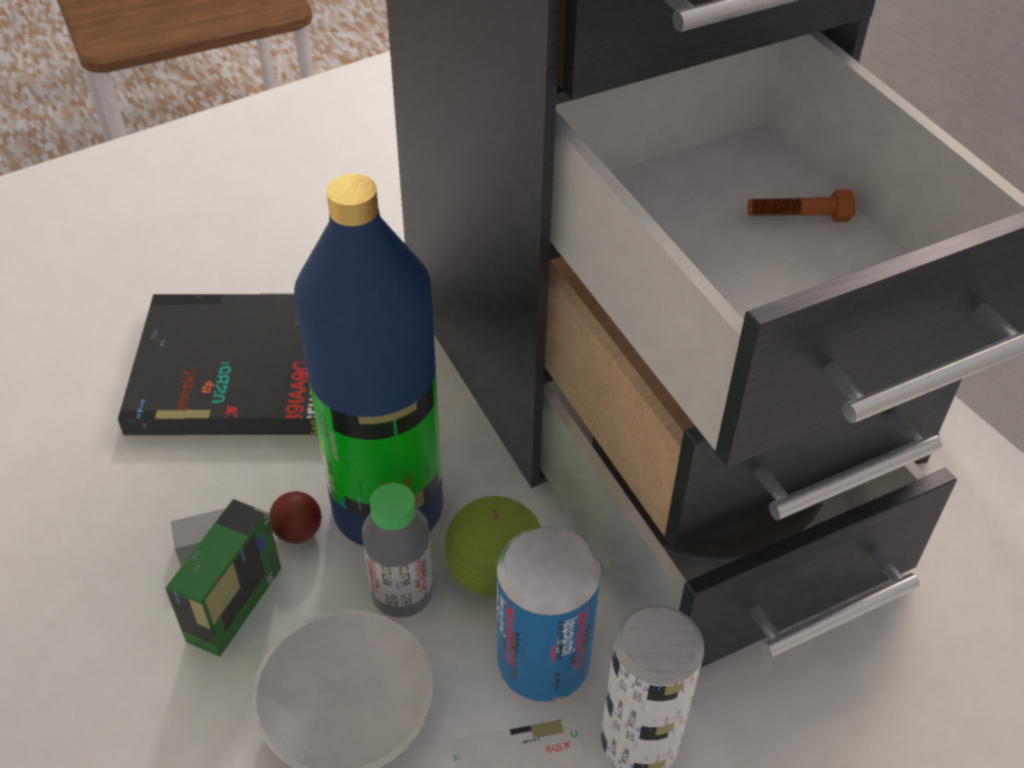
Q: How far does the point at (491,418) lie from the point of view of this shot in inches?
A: 38.2 in
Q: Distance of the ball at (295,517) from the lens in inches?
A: 34.1 in
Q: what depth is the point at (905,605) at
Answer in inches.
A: 33.9 in
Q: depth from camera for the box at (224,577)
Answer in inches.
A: 31.3 in
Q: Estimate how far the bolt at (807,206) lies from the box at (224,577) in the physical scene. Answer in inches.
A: 18.2 in
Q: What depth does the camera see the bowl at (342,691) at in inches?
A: 31.7 in
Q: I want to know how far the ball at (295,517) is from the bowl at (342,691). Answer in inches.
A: 5.4 in
